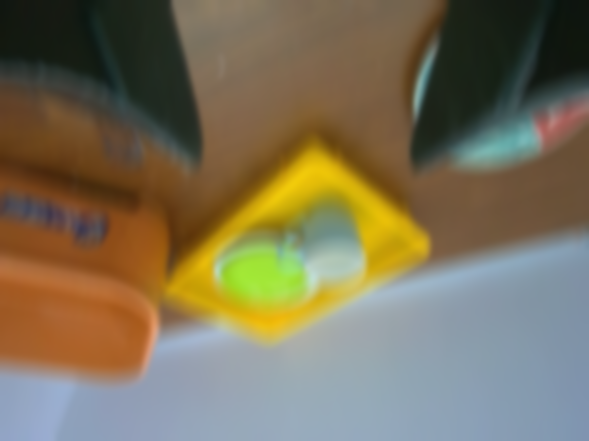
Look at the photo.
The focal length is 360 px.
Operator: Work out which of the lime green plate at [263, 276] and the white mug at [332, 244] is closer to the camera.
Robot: It's the white mug.
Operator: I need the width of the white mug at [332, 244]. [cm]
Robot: The white mug at [332, 244]: about 11 cm.
